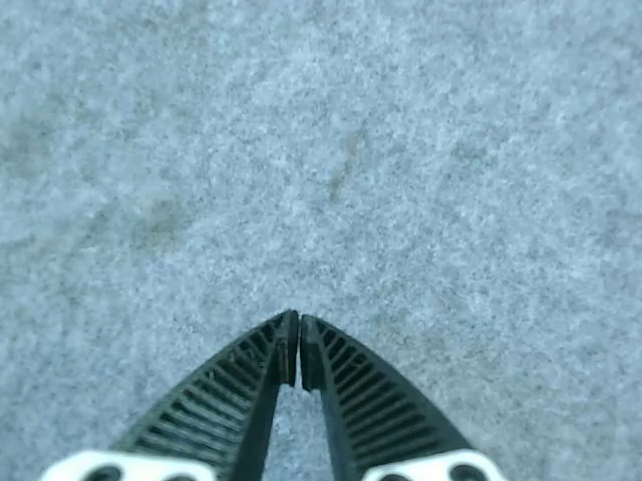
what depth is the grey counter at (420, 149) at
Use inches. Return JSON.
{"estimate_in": 6}
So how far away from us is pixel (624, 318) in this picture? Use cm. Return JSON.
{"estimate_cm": 13}
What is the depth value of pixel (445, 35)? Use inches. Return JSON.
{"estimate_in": 6}
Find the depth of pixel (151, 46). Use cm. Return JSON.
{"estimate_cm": 16}
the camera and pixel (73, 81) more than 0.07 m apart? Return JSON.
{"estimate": true}
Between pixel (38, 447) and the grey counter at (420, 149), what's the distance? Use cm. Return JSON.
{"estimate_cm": 15}
